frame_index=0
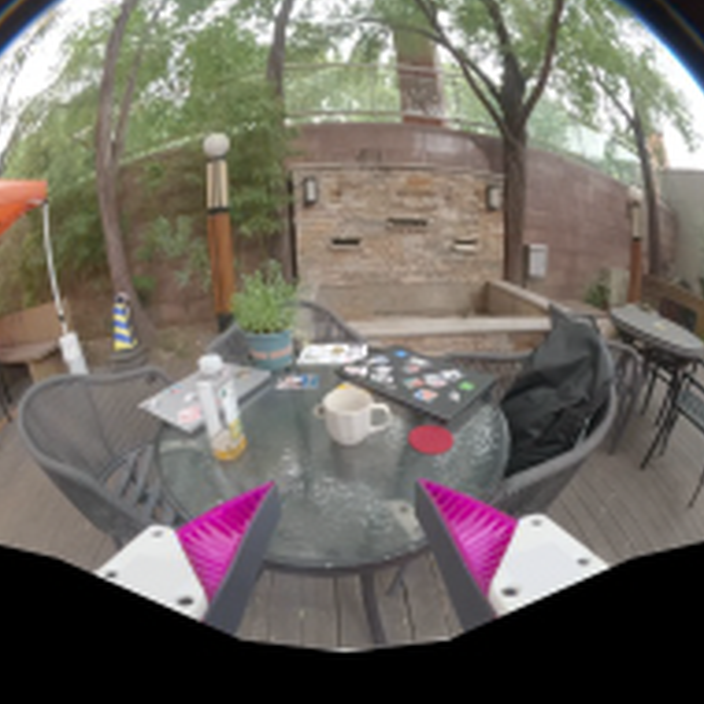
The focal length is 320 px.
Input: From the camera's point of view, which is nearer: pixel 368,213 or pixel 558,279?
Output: Pixel 368,213
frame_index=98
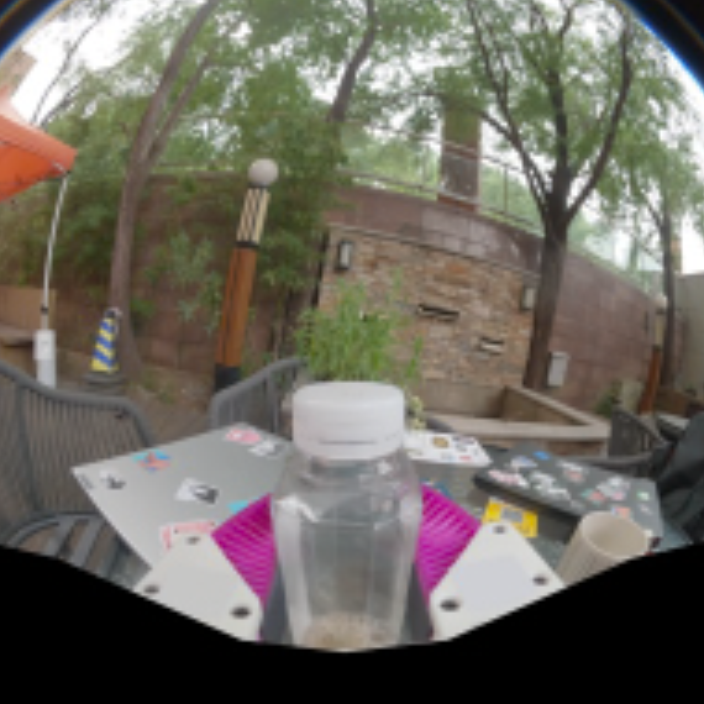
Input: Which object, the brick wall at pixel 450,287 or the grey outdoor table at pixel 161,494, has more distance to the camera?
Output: The brick wall
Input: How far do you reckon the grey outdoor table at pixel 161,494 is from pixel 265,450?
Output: 0.19 meters
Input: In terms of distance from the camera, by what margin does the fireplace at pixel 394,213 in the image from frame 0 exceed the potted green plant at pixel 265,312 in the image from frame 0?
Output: 2.62 meters
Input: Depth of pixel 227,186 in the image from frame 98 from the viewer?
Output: 2.48 meters
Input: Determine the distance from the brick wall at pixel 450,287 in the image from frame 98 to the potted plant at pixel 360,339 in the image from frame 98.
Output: 3.09 meters
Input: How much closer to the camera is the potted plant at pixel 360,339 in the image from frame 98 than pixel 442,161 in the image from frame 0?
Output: 2.85 meters
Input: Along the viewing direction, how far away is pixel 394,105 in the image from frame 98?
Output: 2.76 meters
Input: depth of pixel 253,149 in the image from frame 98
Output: 2.43 meters
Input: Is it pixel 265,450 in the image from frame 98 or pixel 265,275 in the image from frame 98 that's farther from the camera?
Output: Pixel 265,275 in the image from frame 98
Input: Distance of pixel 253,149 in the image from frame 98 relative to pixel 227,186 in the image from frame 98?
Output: 0.43 meters
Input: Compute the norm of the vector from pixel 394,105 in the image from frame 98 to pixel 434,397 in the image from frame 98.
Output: 3.36 meters
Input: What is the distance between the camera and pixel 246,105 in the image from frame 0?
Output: 2.31 meters
